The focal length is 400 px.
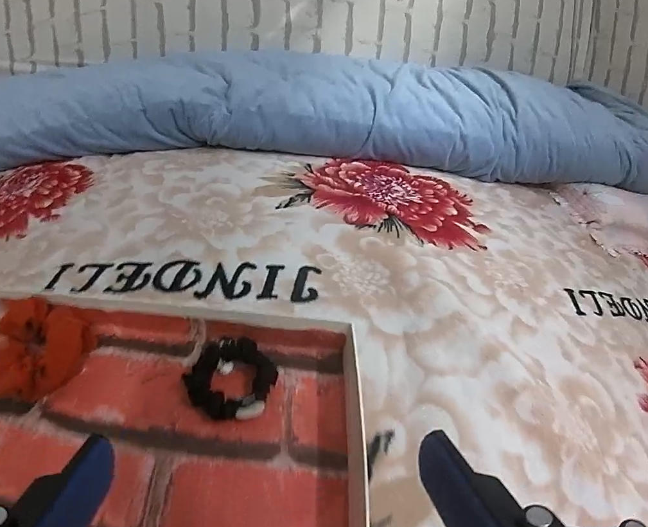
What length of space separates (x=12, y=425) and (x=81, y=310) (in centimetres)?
11.6

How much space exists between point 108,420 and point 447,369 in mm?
265

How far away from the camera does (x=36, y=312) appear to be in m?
0.248

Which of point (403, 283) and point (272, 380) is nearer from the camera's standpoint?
point (272, 380)

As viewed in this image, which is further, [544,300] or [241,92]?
[241,92]

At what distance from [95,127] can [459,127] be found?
636 mm

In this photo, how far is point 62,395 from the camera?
23.4 centimetres

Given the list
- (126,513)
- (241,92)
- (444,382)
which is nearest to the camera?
(126,513)

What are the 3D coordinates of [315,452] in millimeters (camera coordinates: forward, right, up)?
(240, -3, -123)

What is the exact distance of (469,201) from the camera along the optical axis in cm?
61.1

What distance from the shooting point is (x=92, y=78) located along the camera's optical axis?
0.619 m

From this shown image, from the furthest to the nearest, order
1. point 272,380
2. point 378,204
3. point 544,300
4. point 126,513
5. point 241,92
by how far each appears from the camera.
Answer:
point 241,92, point 378,204, point 544,300, point 272,380, point 126,513

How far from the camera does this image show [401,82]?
69.5cm

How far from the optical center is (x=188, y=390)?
0.255 metres

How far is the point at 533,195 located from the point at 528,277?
0.335 metres

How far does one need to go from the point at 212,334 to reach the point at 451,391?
197 millimetres

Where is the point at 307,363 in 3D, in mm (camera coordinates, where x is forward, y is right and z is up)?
(302, -12, -77)

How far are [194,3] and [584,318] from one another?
1.065m

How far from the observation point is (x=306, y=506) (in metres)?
0.207

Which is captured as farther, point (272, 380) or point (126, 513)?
point (272, 380)

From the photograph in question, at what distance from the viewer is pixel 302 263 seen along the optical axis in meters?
0.407

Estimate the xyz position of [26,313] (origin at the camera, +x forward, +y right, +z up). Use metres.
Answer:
(0.243, -0.230, -0.032)

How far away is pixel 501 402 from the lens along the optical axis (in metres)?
0.285
